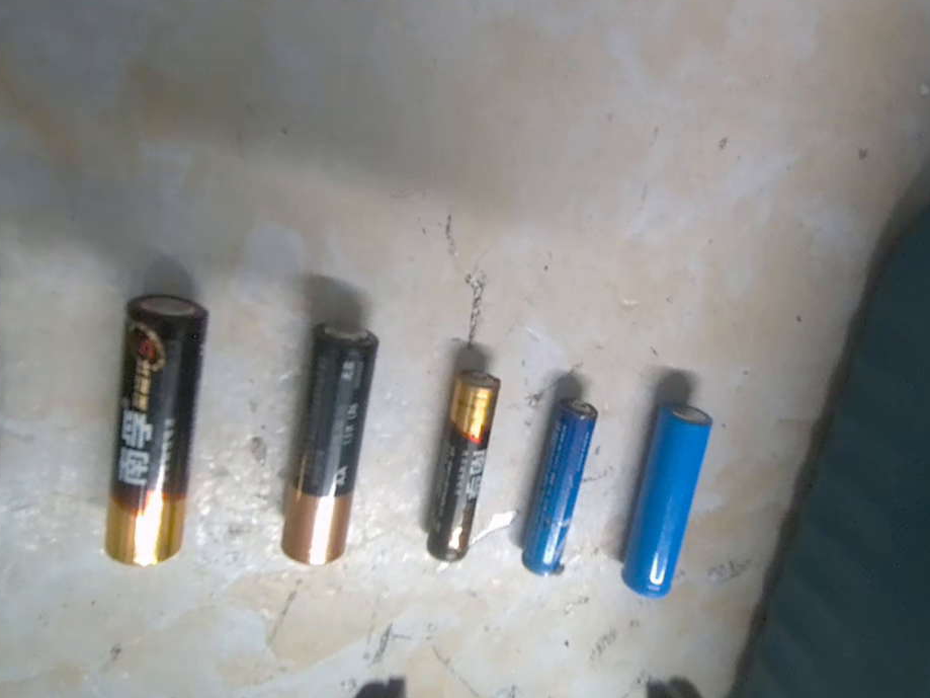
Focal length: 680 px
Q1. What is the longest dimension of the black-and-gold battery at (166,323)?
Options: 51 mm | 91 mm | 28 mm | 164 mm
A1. 51 mm

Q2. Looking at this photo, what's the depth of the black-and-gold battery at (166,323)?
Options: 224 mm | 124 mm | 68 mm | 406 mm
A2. 124 mm

